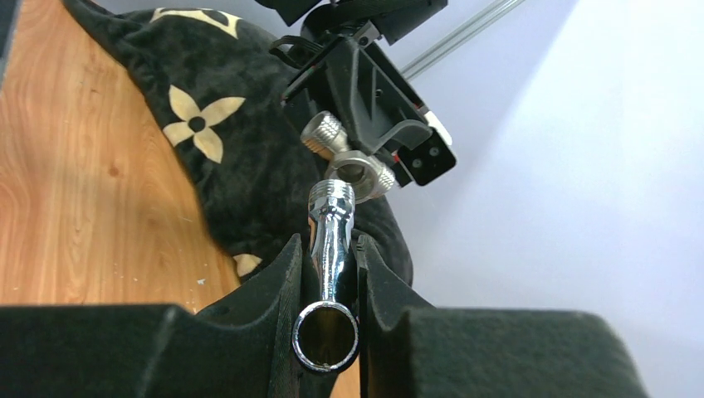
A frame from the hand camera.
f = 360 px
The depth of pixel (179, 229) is 19 inches.
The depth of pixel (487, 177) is 31 inches.
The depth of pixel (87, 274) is 14 inches.
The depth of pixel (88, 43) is 20 inches.
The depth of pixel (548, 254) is 27 inches.
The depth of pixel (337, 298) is 4 inches.
